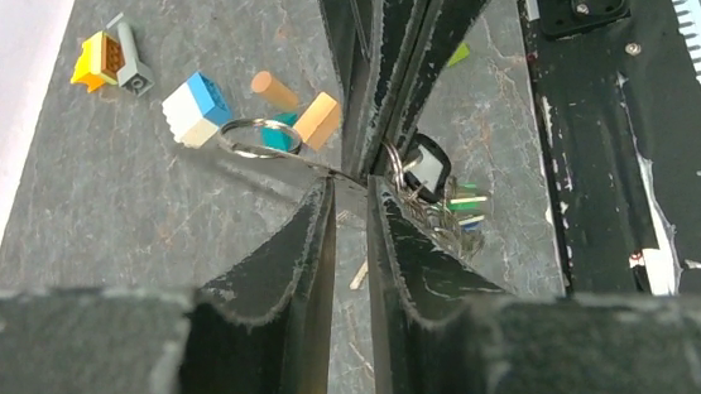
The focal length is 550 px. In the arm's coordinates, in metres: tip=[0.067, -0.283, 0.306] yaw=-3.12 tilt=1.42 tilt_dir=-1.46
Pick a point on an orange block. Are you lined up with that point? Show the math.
Orange block: pixel (320, 119)
Where the gripper would land if it went straight down: (557, 331)
Gap right in the picture ≈ -0.178 m
Gap up in the picture ≈ 0.200 m
Picture right, in the arm's axes = (cos(yaw), sin(yaw)) = (cos(-3.12), sin(-3.12)) = (-1.000, -0.022)
Picture up, in the arm's axes = (-sin(yaw), cos(yaw)) = (0.022, -1.000)
Move = gap right * picture right + gap up * picture up = -0.178 * (-1.000, -0.022) + 0.200 * (0.022, -1.000) = (0.182, -0.196) m
Target = tip + move = (0.067, -0.283) + (0.182, -0.196) = (0.249, -0.479) m
Length of the move = sqrt(0.182^2 + (-0.196)^2) = 0.267 m
Lined up (within 0.02 m)? 0.267 >= 0.02, so no
